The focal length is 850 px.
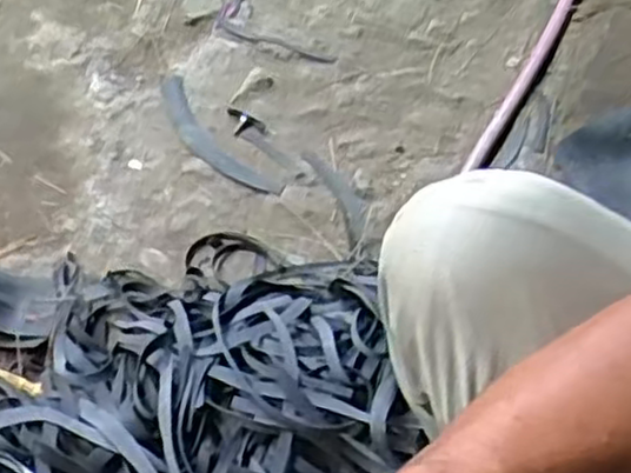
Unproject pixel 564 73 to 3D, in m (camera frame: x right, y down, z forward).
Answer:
(0.330, -0.222, 1.225)

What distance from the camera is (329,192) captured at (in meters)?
1.113

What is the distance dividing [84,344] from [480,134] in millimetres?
592

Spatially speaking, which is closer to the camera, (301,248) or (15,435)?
(15,435)

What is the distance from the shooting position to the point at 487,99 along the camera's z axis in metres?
1.224

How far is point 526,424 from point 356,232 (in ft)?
2.391

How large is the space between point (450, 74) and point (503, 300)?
83.5cm

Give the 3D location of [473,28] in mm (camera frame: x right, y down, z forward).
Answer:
(227, -307, 1309)

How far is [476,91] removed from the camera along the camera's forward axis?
4.029 ft

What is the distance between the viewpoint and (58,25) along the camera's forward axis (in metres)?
1.282

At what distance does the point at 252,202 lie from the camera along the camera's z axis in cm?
109.8

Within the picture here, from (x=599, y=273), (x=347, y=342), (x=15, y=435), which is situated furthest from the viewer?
(x=347, y=342)

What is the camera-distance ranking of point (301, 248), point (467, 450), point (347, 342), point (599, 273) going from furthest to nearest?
point (301, 248)
point (347, 342)
point (599, 273)
point (467, 450)

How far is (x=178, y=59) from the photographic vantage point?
1.238 m

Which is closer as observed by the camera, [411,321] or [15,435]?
[411,321]

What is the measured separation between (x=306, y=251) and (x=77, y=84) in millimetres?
441

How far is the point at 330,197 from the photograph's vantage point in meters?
1.108

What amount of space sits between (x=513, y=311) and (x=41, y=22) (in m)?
1.051

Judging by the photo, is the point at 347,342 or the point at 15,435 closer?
the point at 15,435

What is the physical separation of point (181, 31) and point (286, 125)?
24.0 cm

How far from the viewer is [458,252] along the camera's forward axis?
45.0cm

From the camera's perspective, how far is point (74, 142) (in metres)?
1.163

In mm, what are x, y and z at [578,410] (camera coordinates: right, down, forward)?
(102, 69, 362)
